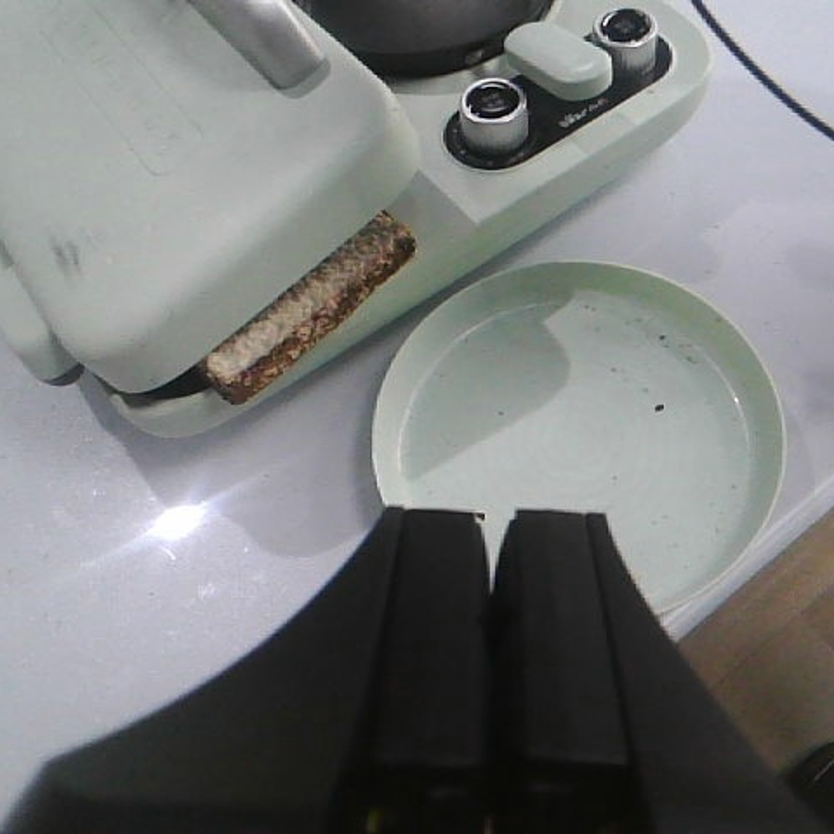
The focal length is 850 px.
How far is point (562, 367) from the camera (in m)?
0.417
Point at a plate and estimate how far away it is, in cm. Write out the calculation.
Location: (562, 386)
Endpoints: (399, 351), (777, 487)
Span in pixels = √((777 − 399)² + (487 − 351)²) = 402 px
Actual span ≈ 18.2 cm
Depth = focal length × actual span / span in pixels = 850 × 18.2 / 402 = 38.5 cm
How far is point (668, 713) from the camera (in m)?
0.077
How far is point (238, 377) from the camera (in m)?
0.344
